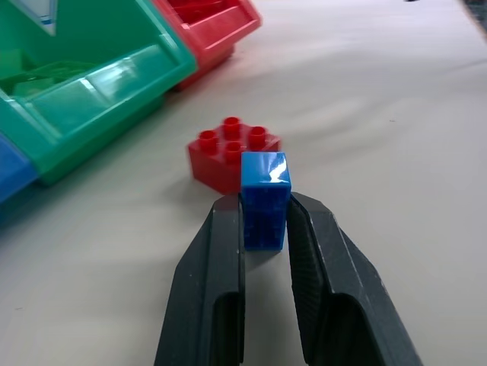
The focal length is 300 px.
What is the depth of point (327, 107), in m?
0.21
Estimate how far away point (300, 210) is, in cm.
8.5
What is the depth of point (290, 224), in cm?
9.4
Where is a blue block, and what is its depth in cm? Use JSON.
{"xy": [264, 200], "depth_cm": 9.5}
